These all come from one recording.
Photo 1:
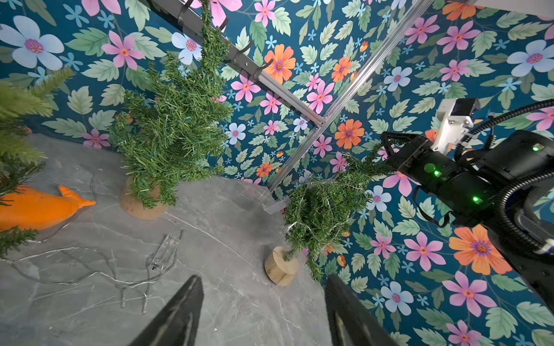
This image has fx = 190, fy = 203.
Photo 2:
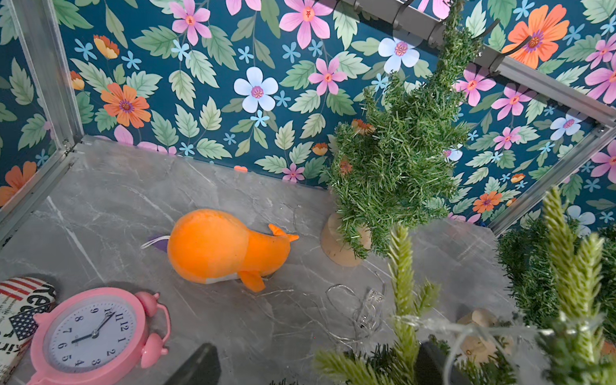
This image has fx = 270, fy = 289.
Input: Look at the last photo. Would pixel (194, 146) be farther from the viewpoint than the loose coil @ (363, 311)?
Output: yep
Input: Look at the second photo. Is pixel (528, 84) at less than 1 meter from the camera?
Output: yep
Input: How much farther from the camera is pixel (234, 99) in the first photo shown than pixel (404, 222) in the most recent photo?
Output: 0.212 meters
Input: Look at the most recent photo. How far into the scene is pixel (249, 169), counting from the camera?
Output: 0.683 meters
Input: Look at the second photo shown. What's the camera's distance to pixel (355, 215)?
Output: 0.429 meters
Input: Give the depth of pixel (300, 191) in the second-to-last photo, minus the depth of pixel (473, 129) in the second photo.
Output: -0.187 meters
